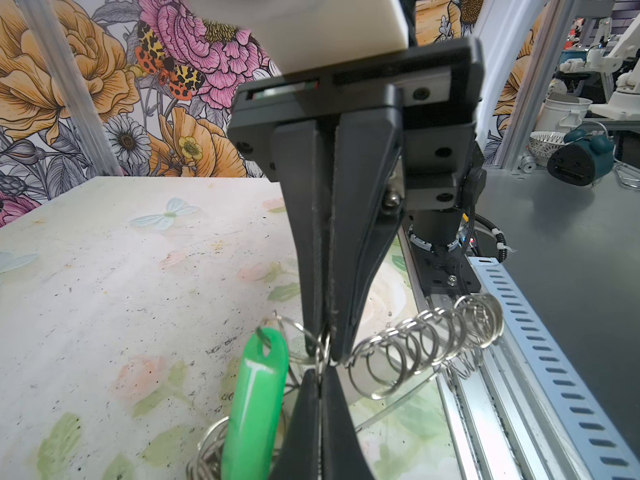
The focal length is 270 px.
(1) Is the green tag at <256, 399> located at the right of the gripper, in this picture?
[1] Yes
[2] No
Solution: [2] No
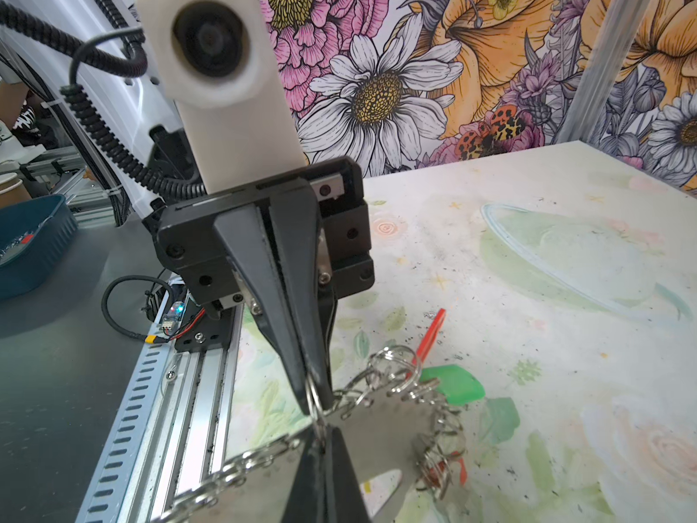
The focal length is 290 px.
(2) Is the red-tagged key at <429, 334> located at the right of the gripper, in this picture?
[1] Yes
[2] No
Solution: [1] Yes
